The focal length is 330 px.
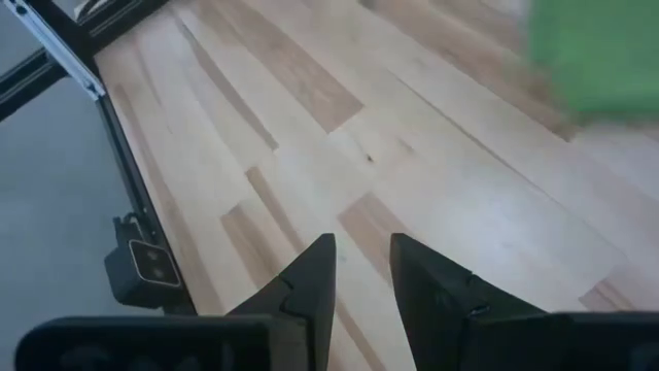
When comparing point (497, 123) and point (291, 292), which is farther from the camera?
point (497, 123)

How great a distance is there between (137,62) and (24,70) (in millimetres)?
191

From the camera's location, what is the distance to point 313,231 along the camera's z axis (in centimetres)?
28.5

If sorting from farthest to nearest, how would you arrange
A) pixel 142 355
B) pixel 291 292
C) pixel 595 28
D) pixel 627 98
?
pixel 595 28, pixel 627 98, pixel 291 292, pixel 142 355

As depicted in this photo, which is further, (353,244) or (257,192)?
(257,192)

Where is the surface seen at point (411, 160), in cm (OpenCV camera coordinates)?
(7.0, -2.3, 28.7)

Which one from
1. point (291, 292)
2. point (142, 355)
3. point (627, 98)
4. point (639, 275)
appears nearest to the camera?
point (142, 355)

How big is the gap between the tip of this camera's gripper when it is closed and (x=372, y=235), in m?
0.16

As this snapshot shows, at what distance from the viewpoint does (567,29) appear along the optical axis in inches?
11.79

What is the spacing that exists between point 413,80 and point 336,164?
0.11 m

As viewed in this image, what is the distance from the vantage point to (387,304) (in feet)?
0.80

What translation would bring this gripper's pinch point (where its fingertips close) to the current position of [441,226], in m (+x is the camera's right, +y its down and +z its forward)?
(0.075, 0.011, 0.147)

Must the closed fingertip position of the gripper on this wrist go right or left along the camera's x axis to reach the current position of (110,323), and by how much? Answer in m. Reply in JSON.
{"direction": "left", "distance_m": 0.034}

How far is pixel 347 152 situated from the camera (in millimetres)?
310

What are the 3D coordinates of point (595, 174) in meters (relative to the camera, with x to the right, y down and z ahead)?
(0.193, -0.009, 0.241)

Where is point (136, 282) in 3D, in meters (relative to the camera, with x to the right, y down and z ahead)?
(-0.145, 0.072, 0.249)

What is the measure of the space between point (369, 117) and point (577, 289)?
208mm

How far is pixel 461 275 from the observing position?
0.07 meters

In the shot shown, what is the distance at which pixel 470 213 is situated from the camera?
0.835 feet

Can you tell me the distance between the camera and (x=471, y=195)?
0.26 m

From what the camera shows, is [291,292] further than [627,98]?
No

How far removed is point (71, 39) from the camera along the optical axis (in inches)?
18.84

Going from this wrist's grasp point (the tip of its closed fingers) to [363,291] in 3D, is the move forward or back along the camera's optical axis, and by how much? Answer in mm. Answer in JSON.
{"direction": "forward", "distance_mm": 143}

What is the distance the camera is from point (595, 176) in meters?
0.24

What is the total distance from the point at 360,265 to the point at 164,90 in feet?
1.13

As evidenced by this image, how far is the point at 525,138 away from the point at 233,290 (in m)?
0.27

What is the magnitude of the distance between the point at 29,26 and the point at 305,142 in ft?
1.35
